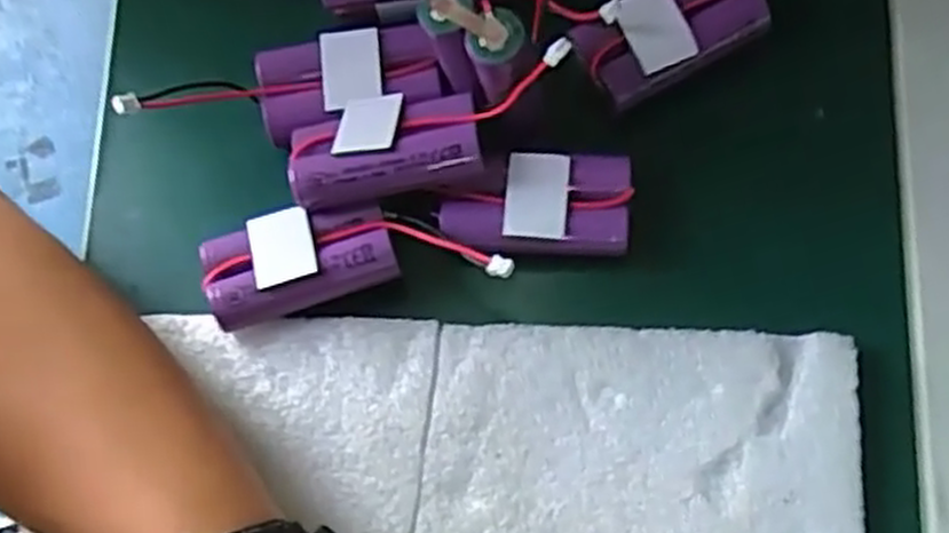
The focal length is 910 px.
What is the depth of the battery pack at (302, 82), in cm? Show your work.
Edge pixels: (258, 103), (431, 46)
True span ≈ 6.6 cm
Span in the image = √((431 - 258)² + (103 - 46)²) = 182 px
Depth = focal length · true span / span in the image = 910 · 6.6 / 182 = 33.0 cm
